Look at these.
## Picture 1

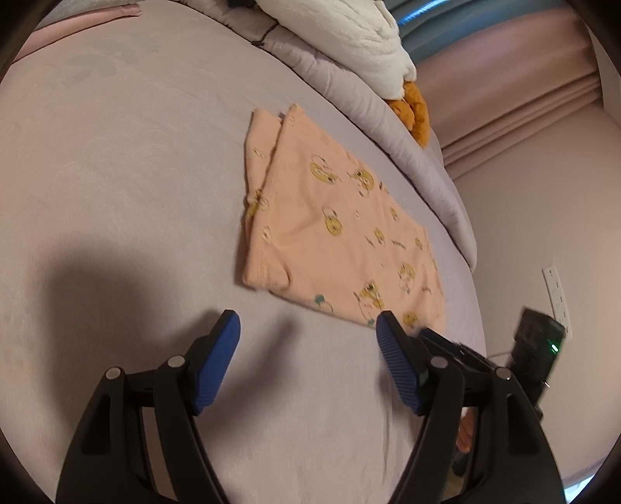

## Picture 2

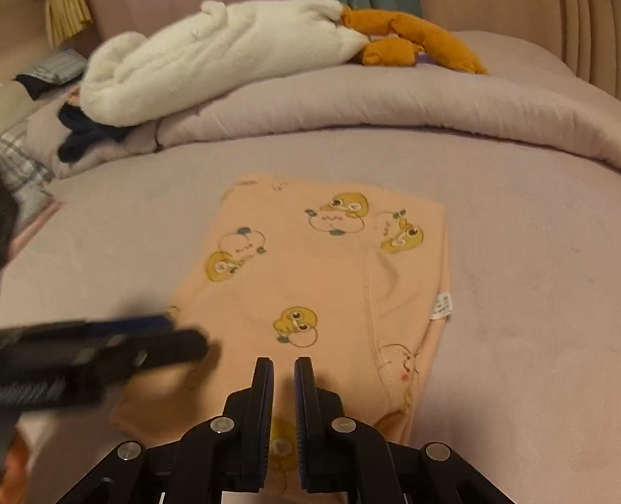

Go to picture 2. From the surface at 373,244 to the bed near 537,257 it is 5.8 inches.
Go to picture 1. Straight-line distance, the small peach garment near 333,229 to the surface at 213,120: 6.7 inches.
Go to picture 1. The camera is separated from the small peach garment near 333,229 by 10.0 inches.
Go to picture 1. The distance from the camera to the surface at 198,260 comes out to 5.6 inches.
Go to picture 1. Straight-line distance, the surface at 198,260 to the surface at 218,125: 5.6 inches.
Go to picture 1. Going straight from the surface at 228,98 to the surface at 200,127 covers 3.0 inches.
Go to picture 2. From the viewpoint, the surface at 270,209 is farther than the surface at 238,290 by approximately 2.2 inches.
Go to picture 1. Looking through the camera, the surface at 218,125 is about 7.7 inches away.
